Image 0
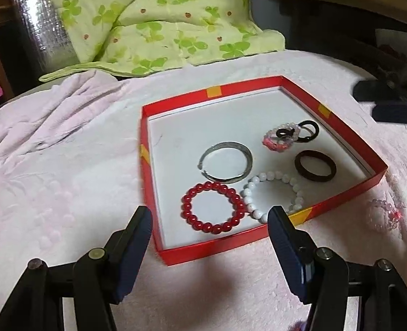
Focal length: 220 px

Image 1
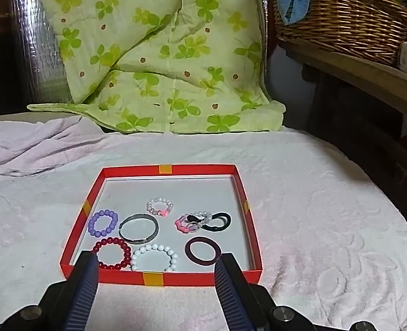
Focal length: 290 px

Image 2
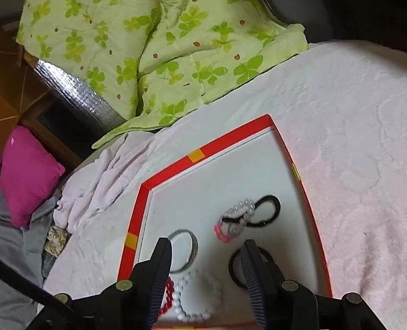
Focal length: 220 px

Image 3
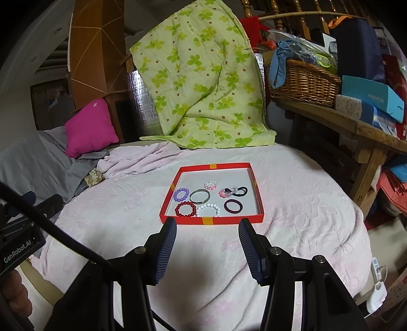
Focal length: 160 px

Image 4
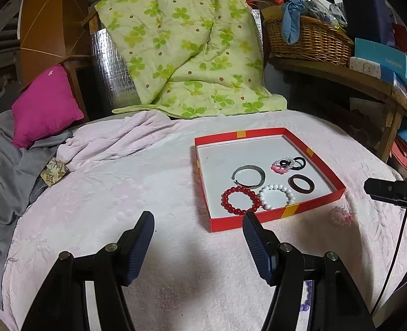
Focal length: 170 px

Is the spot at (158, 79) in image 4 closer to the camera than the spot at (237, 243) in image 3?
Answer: no
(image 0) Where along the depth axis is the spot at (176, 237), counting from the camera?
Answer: 8.2 in
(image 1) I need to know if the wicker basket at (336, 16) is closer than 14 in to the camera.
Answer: no
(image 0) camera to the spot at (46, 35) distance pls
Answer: 25.5 in
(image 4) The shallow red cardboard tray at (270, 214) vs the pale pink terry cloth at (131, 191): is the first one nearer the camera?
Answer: yes
